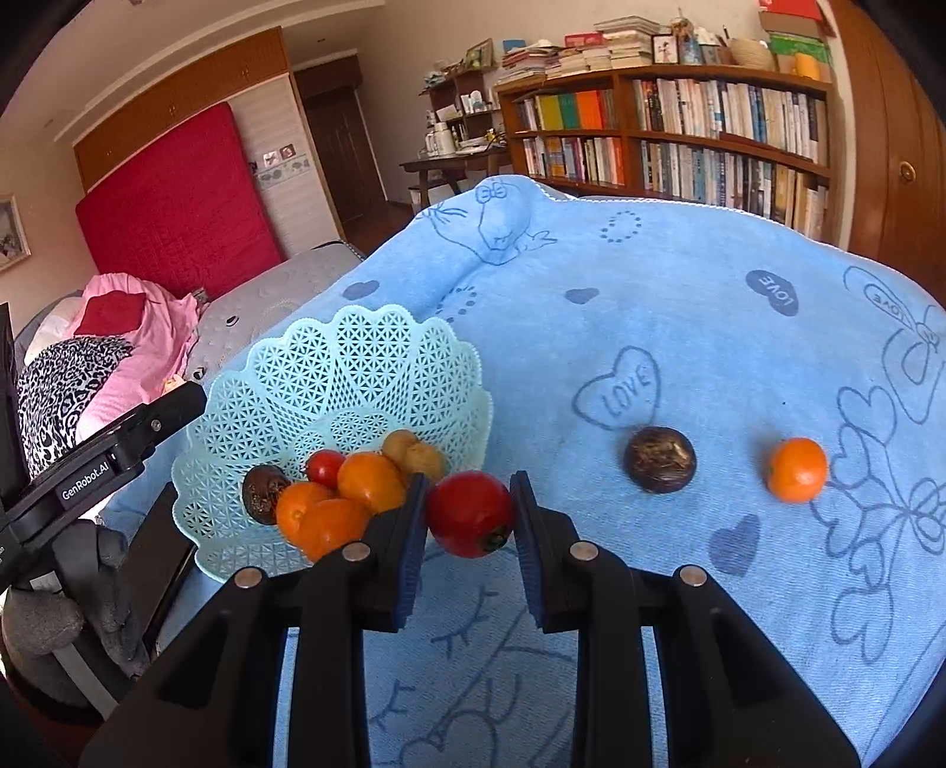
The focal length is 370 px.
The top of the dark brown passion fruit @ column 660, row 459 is 2.3 cm above the tabletop.
